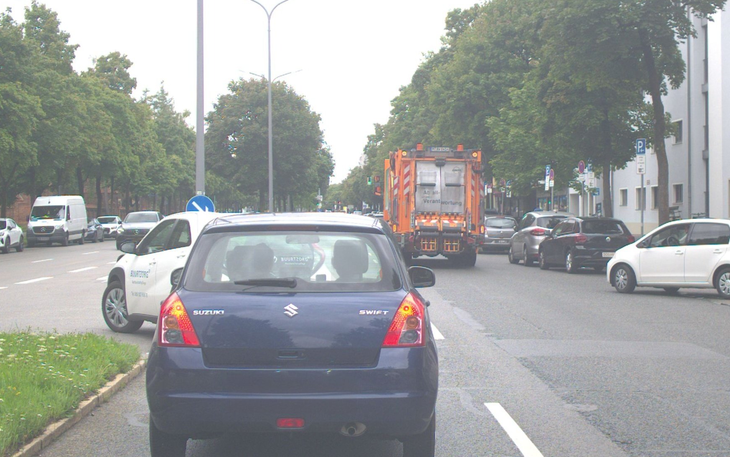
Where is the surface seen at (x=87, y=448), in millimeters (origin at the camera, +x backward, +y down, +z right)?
(-9115, 1391, -1762)

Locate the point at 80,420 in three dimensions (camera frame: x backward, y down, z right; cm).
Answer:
(-981, 130, -195)

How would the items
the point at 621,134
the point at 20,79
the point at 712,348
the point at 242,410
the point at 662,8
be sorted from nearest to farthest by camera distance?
the point at 242,410, the point at 712,348, the point at 662,8, the point at 621,134, the point at 20,79

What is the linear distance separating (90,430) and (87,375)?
116 centimetres

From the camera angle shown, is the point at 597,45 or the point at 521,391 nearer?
the point at 521,391

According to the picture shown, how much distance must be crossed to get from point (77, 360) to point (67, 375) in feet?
2.58

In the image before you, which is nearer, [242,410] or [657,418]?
[242,410]

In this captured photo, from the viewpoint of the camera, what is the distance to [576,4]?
3600 cm

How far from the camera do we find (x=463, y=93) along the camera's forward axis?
6289 cm

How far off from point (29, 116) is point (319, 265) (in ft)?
175

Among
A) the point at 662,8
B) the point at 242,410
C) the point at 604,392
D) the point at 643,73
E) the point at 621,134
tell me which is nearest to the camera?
the point at 242,410

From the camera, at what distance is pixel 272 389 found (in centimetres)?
786

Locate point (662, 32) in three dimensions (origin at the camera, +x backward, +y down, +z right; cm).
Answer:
(-3718, -507, 772)

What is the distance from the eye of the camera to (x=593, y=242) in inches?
1409

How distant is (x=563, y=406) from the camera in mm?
11460

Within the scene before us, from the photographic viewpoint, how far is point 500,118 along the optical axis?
61.7 meters

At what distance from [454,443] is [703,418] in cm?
245

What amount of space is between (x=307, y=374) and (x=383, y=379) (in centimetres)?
42

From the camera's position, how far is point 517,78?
2403 inches

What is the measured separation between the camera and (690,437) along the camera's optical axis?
979cm

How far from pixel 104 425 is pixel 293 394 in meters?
2.69

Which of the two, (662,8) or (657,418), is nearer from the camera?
(657,418)

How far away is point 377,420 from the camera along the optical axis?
7865 millimetres
